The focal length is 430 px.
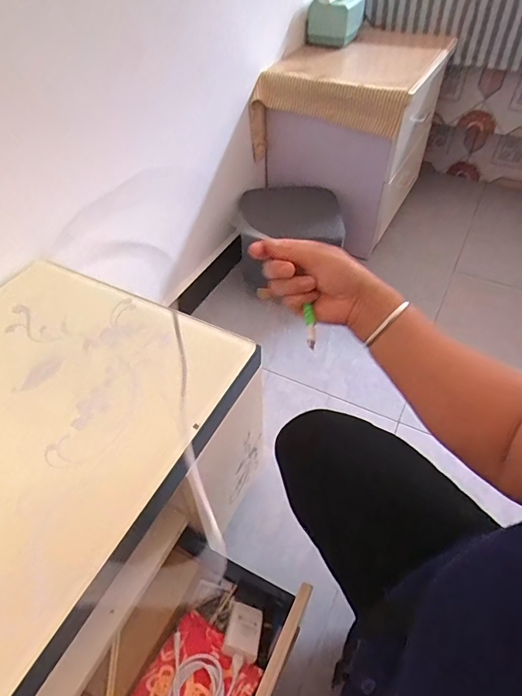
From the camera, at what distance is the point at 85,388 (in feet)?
1.71

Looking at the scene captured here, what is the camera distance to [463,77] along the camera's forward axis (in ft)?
4.29

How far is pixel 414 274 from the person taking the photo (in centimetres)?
147.2

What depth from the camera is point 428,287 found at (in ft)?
4.93

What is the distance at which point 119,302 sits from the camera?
628 mm

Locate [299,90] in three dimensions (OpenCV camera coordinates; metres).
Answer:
(0.095, -0.640, 1.074)

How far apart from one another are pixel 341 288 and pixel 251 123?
0.93 m

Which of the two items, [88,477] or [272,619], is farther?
[272,619]

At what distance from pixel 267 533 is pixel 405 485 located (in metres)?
0.33

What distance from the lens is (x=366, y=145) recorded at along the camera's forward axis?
3.650 ft

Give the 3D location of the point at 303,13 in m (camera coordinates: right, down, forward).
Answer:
(0.116, -0.918, 1.186)

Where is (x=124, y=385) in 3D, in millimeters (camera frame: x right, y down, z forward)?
(-169, 46, 534)

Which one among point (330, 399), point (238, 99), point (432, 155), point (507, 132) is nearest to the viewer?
point (330, 399)

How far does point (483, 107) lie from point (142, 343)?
1.35 m

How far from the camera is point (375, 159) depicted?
3.751ft

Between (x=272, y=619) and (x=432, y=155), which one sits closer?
(x=272, y=619)

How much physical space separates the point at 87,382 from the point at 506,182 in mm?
1708

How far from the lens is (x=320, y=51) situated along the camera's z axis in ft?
4.10

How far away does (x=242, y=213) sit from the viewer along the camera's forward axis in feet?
4.51

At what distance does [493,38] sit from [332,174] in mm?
718

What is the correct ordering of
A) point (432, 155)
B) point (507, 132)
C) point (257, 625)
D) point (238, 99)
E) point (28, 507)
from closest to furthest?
point (28, 507)
point (257, 625)
point (238, 99)
point (507, 132)
point (432, 155)

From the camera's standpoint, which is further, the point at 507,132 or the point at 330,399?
the point at 507,132

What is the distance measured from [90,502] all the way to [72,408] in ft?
0.36
